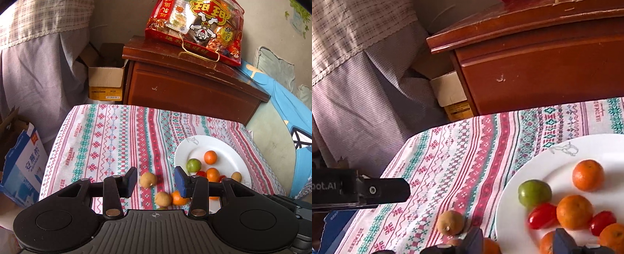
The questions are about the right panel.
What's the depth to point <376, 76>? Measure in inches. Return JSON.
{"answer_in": 23.4}

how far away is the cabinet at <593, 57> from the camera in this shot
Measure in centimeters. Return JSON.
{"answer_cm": 34.9}

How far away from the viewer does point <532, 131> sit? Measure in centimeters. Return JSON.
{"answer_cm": 39.1}

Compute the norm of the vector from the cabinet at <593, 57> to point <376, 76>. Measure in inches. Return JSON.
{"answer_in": 17.8}

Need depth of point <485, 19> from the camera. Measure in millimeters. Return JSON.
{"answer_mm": 373}

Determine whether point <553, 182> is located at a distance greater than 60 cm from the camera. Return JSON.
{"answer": false}

